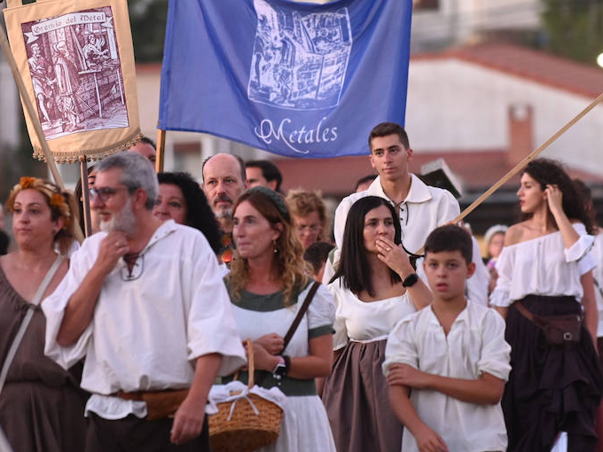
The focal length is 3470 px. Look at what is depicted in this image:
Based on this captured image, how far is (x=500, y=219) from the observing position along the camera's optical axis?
55.5m

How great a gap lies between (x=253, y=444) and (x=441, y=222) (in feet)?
13.8

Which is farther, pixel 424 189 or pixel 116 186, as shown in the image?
pixel 424 189

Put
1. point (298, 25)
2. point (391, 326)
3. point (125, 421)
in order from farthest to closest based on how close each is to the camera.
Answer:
point (298, 25)
point (391, 326)
point (125, 421)

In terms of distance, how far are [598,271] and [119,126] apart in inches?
287

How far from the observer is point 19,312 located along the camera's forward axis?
1469 centimetres

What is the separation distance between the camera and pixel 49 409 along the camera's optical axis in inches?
578

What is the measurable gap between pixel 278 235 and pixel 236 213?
219 millimetres

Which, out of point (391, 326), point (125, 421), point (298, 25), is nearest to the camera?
point (125, 421)

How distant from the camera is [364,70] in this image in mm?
20282

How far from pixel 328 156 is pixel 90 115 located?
2.39 m

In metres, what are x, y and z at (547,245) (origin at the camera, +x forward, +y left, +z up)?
(21.77, -1.54, -0.13)

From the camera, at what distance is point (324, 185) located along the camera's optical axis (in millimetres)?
77094

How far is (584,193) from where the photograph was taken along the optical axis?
73.8ft

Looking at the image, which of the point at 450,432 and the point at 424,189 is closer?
the point at 450,432

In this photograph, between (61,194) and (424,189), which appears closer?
(61,194)

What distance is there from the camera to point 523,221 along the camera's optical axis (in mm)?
23164

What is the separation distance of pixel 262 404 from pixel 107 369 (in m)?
1.00

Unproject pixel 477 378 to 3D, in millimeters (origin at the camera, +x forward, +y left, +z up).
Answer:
(14958, -758, -658)

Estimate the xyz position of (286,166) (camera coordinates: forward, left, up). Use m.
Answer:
(79.99, 0.34, 1.38)

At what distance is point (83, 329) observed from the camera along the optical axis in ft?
44.9

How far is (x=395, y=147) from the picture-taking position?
18.0 meters

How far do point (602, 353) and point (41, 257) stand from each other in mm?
10487
